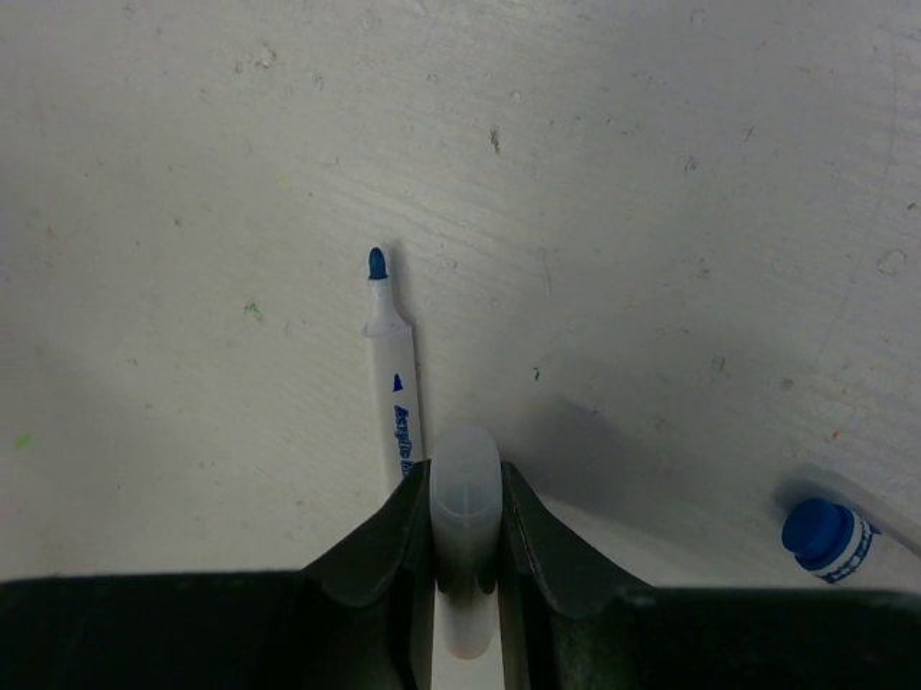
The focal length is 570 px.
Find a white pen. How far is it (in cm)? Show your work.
Position in the image: (389, 334)
Opposite edges: (368, 372), (415, 365)
Apparent size = √((415 - 368)² + (372 - 365)²) = 48 px
Physical size ≈ 1.2 cm
Depth = focal length · physical size / apparent size = 570 · 1.2 / 48 = 14.2 cm
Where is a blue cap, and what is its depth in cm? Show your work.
Position in the image: (820, 525)
Opposite edges: (794, 553), (842, 506)
Apparent size = √((842 - 794)² + (553 - 506)²) = 67 px
Physical size ≈ 1.4 cm
Depth = focal length · physical size / apparent size = 570 · 1.4 / 67 = 11.9 cm
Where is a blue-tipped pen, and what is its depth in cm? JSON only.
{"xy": [376, 259], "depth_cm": 13.6}
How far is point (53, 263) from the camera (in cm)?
19.2
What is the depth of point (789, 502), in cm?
12.4
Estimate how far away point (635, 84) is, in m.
0.103
